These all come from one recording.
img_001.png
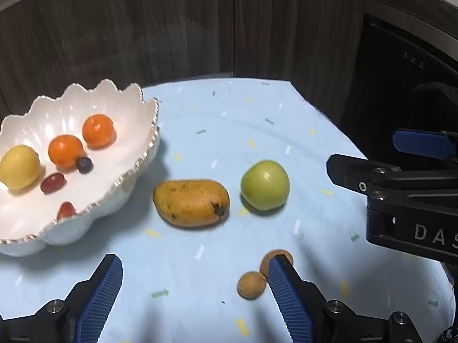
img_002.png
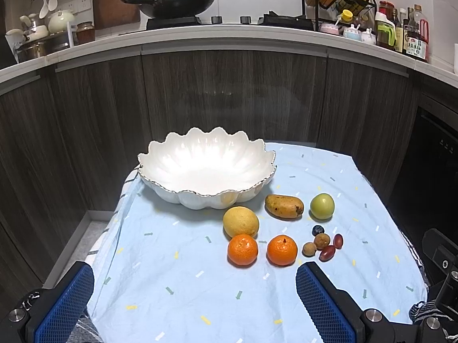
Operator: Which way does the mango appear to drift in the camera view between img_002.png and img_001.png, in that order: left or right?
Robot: left
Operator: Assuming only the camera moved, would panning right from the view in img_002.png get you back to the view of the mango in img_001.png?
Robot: yes
